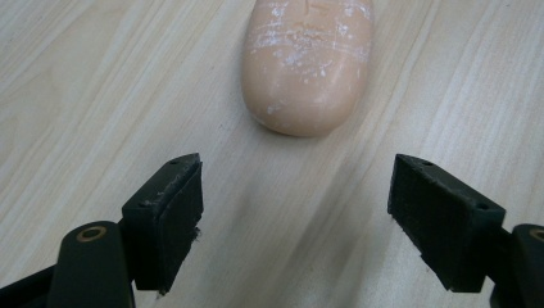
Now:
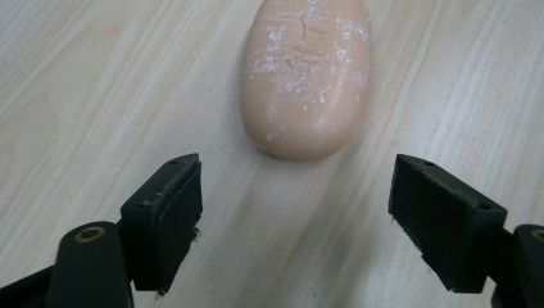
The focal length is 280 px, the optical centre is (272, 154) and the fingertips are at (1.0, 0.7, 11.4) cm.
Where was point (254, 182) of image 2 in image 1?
[254, 159]
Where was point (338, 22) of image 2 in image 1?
out of view
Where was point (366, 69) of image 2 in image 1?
[367, 46]
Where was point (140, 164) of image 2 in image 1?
[141, 139]
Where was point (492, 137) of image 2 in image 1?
[492, 119]
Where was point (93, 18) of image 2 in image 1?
out of view
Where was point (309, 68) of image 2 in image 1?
[310, 43]
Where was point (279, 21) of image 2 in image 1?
out of view
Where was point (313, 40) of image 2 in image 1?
[315, 16]
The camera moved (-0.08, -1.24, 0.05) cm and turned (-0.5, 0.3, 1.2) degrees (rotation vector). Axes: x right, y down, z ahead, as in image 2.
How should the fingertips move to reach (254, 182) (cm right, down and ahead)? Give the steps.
Same point in image 1: (254, 159)
Lens distortion: small
Corrected for the turn = (254, 159) rotated by (0.5, -0.3, -1.2) degrees = (253, 157)
Parallax in y = 157 - 182 = -25 px
Pixels from centre = 157 - 154 = 3 px
Depth = (focal length * move down - pixels from centre * move ahead) / parallax = (280 * (-1.24) - 3 * 0.05) / (-25) = (-347.2 - 0.15) / (-25) = -347.35 / (-25) = 13.9 cm
Right of the camera = (x - centre x) * depth / focal length = (254 - 272) * 13.9 / 280 = -0.9 cm
Down from the camera = (y - centre y) * depth / focal length = (182 - 154) * 13.9 / 280 = 1.4 cm
Offset = (right, down, depth) - fingertips = (-0.9, 1.4, 13.9) - (1.0, 0.7, 11.4) = (-1.9, 0.7, 2.5) cm
Is that point where the fingertips would close? no
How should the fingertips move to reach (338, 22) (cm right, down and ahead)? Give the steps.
Same point in image 1: out of view, so can't triangulate
Depth: about 12.2 cm
Right of the camera = (x - centre x) * depth / focal length = (338 - 272) * 12.2 / 280 = 2.9 cm
Down from the camera = (y - centre y) * depth / focal length = (22 - 154) * 12.2 / 280 = -5.8 cm
Offset = (right, down, depth) - fingertips = (2.9, -5.8, 12.2) - (1.0, 0.7, 11.4) = (1.9, -6.5, 0.8) cm
Is that point where the fingertips would close? no
